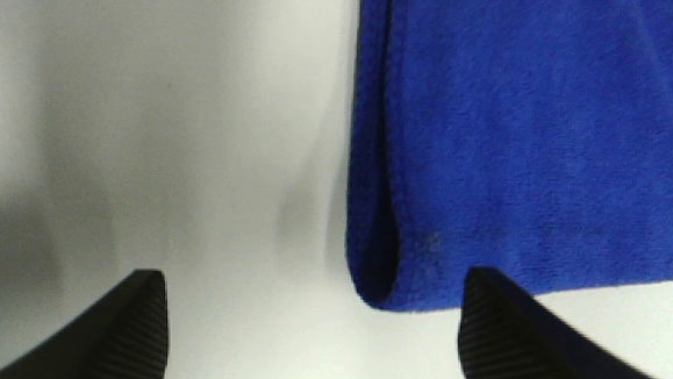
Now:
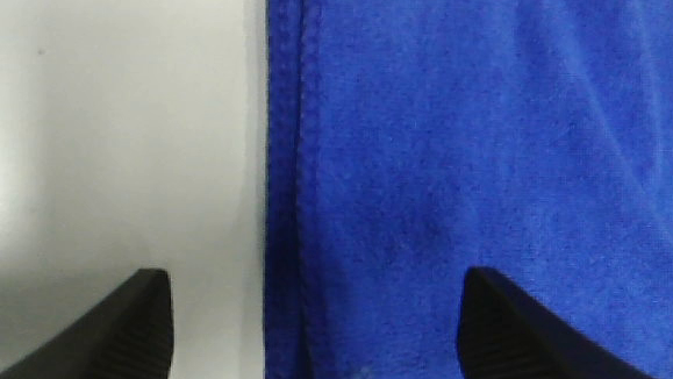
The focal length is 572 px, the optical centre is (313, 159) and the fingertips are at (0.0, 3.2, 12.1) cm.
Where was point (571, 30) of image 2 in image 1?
out of view
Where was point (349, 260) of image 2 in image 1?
[424, 147]
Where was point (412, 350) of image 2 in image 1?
[470, 225]
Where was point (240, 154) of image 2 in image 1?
[335, 50]
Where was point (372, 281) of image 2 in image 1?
[441, 166]
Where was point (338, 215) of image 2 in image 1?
[417, 108]
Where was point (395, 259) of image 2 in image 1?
[460, 149]
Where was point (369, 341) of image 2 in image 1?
[438, 213]
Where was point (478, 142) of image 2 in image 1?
[537, 52]
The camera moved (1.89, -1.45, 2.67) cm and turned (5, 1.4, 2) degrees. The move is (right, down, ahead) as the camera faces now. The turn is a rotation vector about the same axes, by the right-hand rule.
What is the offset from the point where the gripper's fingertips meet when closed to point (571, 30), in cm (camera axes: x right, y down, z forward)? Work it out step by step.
Same point in image 1: out of view, so can't triangulate
Depth ≈ 16.3 cm
Right of the camera = (x - centre x) × depth / focal length = (571 - 313) × 16.3 / 572 = 7.4 cm
Down from the camera = (y - centre y) × depth / focal length = (30 - 159) × 16.3 / 572 = -3.7 cm
From the fingertips = (right, down, depth) - fingertips = (7.4, -3.7, 16.3) - (0.0, 3.2, 12.1) = (7.4, -6.9, 4.2) cm
Between the fingers? no
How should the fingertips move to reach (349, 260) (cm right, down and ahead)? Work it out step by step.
Same point in image 1: (424, 147)
Lens distortion: small
With the camera's turn undone = (424, 147) rotated by (-5, -1.4, -2) degrees = (410, 193)
Shift in y = 193 - 260 = -67 px
Pixels from centre = 193 - 159 = 34 px
Depth = (focal length × move down - pixels from centre × move ahead) / shift = (572 × (-1.45) - 34 × 2.67) / (-67) = (-829.4 - 90.78) / (-67) = -920.18 / (-67) = 13.7 cm
Right of the camera = (x - centre x) × depth / focal length = (349 - 313) × 13.7 / 572 = 0.9 cm
Down from the camera = (y - centre y) × depth / focal length = (260 - 159) × 13.7 / 572 = 2.4 cm
From the fingertips = (right, down, depth) - fingertips = (0.9, 2.4, 13.7) - (0.0, 3.2, 12.1) = (0.9, -0.8, 1.6) cm
Between the fingers? no
